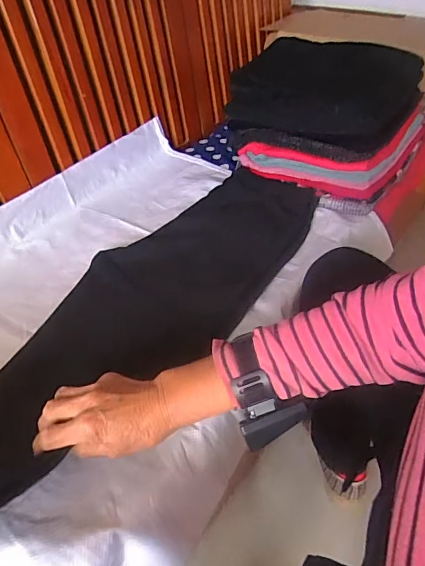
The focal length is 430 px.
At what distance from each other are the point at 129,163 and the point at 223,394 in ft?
2.125

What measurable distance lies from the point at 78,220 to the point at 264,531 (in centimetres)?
63.5

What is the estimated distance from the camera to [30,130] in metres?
0.743

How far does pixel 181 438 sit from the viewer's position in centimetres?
46.8

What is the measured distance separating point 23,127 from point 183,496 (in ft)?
2.090

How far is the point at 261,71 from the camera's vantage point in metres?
0.807

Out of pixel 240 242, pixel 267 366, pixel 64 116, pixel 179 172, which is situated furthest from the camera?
pixel 179 172

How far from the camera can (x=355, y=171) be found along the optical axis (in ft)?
2.423

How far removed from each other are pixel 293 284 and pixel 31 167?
0.509m

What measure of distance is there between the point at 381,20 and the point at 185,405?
1.144m

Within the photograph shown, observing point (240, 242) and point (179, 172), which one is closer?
point (240, 242)

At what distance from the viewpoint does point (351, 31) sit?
3.632 ft

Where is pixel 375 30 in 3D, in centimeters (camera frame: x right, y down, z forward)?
(41.4, -64.2, 109.7)

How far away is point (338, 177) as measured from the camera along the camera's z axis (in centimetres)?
76.1

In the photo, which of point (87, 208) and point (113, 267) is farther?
point (87, 208)

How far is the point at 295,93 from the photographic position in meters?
0.797

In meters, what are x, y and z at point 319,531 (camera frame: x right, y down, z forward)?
(0.183, 0.426, 0.743)

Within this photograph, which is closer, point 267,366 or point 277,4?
point 267,366

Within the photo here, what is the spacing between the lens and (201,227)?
74.4 centimetres

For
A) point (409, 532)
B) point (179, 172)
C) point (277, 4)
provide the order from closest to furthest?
point (409, 532) < point (179, 172) < point (277, 4)

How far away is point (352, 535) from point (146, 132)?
2.849 ft

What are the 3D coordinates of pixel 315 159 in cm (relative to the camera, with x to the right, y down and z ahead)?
(18.3, -22.1, 77.2)

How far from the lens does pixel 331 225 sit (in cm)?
74.5
